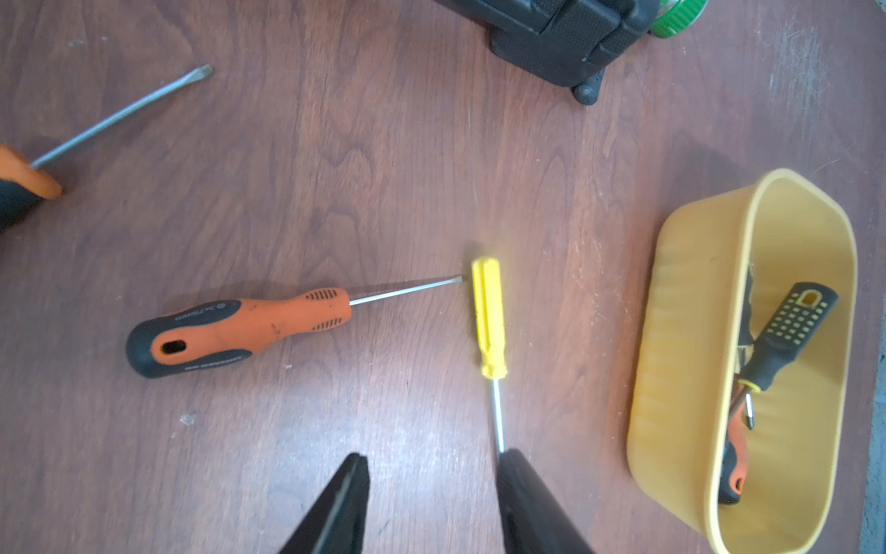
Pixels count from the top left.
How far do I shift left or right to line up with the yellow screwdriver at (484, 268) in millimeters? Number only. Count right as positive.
29
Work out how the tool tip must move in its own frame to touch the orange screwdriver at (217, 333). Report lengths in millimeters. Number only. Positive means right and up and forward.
(-87, 17, 40)
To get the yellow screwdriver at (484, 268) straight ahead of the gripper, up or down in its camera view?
up
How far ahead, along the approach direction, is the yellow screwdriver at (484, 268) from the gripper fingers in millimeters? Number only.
105
